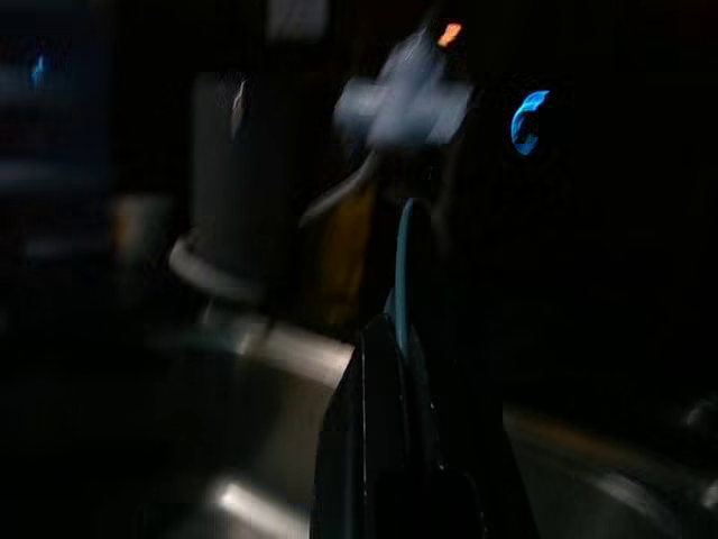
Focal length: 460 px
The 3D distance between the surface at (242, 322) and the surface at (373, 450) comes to 429 mm.
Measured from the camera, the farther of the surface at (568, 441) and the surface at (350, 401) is the surface at (568, 441).
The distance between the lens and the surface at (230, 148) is 465 mm.
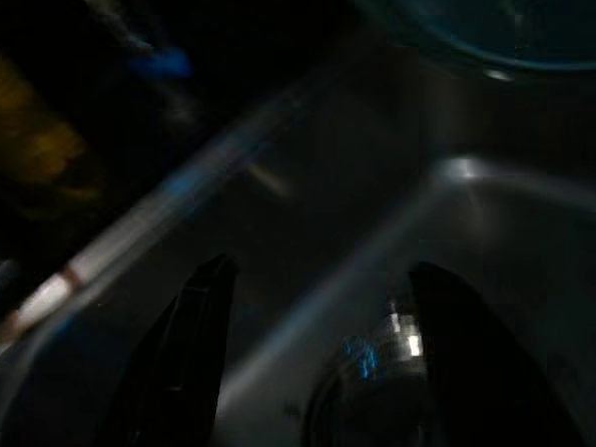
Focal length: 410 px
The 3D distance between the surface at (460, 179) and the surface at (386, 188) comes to 83 mm.
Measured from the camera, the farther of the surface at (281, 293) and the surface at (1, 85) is the surface at (281, 293).
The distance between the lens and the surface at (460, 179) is 425 mm.
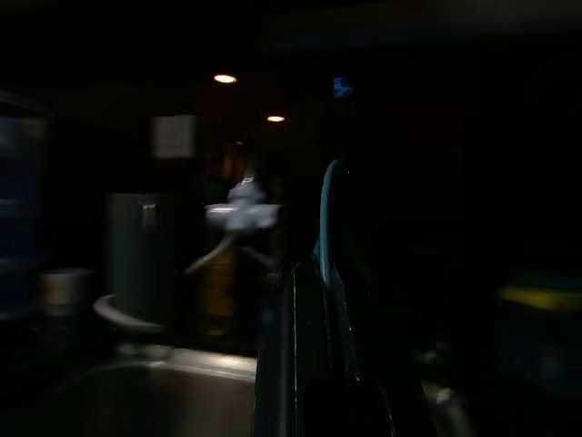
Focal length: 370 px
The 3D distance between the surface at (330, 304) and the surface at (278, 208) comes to 447 mm.
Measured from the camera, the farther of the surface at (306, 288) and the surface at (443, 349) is the surface at (443, 349).
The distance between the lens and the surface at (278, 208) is 526 mm.
